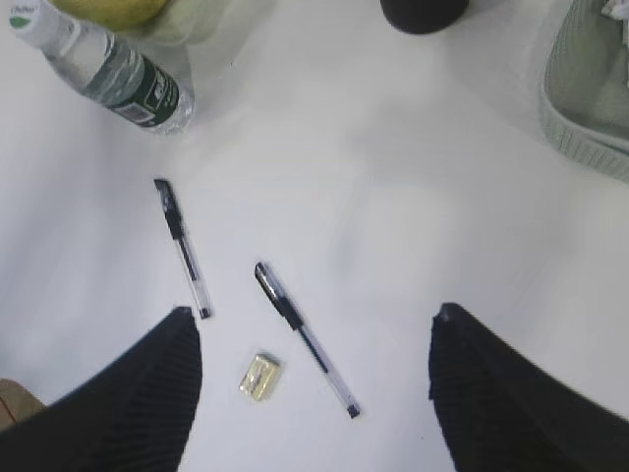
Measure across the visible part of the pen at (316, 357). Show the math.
Physical size ≈ 15.0 cm
Edges: (256, 263), (355, 416)
Size in the image = √((355 − 256)² + (416 − 263)²) = 182 px
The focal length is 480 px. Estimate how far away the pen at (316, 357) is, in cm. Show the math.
Depth = focal length × physical size / size in the image = 480 × 15.0 / 182 = 39.6 cm
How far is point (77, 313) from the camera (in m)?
0.490
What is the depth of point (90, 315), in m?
0.484
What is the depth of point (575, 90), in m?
0.358
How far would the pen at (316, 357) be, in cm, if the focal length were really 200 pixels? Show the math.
Depth = focal length × physical size / size in the image = 200 × 15.0 / 182 = 16.5 cm
